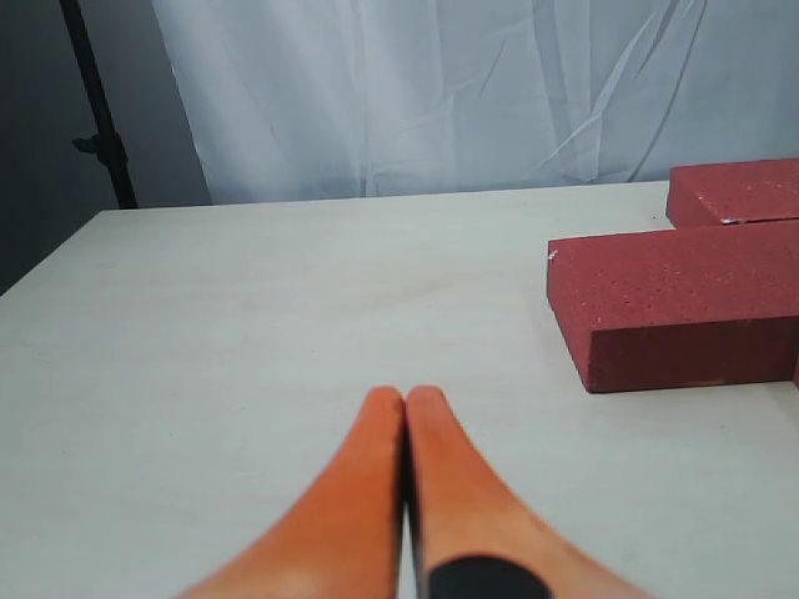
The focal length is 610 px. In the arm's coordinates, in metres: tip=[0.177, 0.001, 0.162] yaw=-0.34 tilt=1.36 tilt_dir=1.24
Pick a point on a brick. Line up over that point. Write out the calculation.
Brick: pixel (681, 301)
Going straight down, the gripper lands: below the image
Error right in the image: about 0.168 m
Error up in the image: about 0.226 m
Image right, in the arm's axes = (cos(yaw), sin(yaw)) = (cos(-0.34), sin(-0.34)) = (0.943, -0.333)
Image up, in the arm's axes = (-sin(yaw), cos(yaw)) = (0.333, 0.943)
Move = error right * image right + error up * image up = 0.168 * (0.943, -0.333) + 0.226 * (0.333, 0.943) = (0.234, 0.157) m
New position = tip + move = (0.177, 0.001) + (0.234, 0.157) = (0.411, 0.158) m
Length of the move = sqrt(0.234^2 + 0.157^2) = 0.282 m
Already lined up (within 0.02 m)? 0.282 >= 0.02, so no
